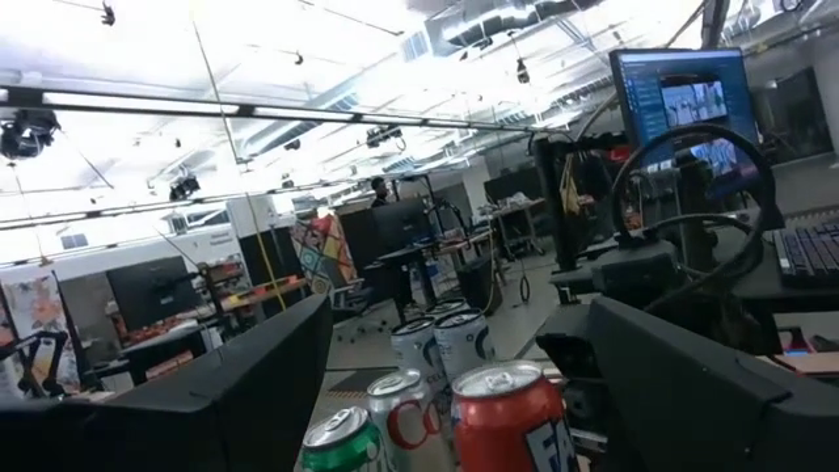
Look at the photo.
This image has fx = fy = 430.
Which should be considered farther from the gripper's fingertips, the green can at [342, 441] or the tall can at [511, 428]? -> green can
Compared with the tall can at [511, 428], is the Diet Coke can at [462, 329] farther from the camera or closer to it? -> farther
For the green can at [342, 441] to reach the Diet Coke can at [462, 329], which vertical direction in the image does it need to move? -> up
